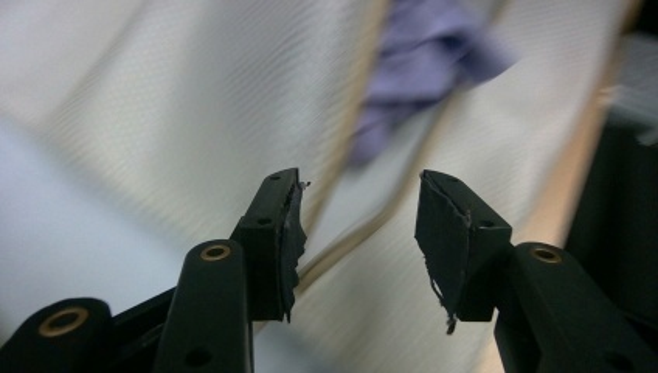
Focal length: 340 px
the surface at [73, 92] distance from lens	24.0 cm
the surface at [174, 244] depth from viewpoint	17.9 cm
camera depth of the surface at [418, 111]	20.8 cm
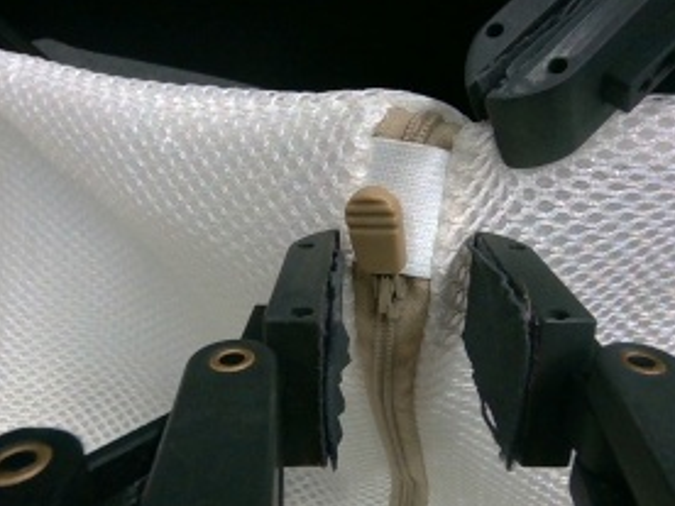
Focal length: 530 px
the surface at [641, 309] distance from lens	13.8 cm
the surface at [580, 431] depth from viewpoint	7.4 cm
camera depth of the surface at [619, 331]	14.0 cm
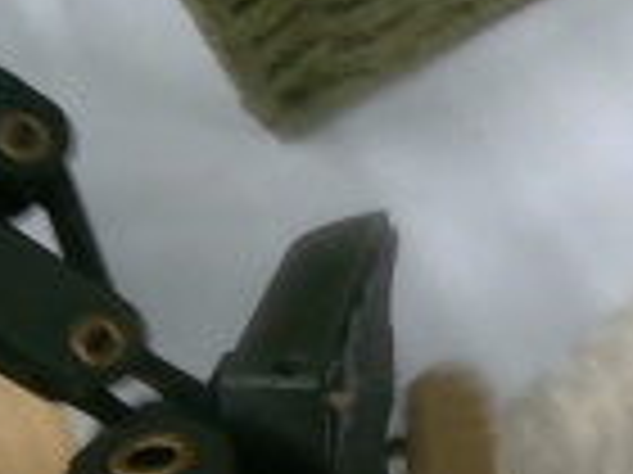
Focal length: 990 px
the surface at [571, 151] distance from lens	22.3 cm
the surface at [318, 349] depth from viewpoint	7.7 cm
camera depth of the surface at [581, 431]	18.8 cm
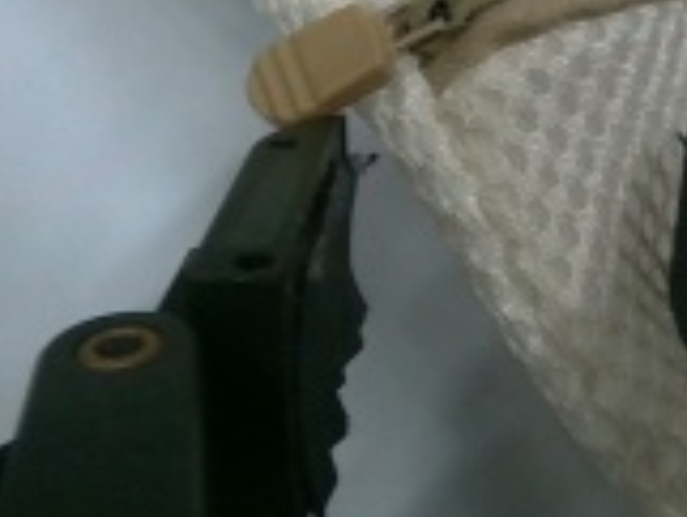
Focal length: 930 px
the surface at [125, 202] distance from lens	15.0 cm
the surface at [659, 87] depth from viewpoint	11.1 cm
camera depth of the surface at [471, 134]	10.1 cm
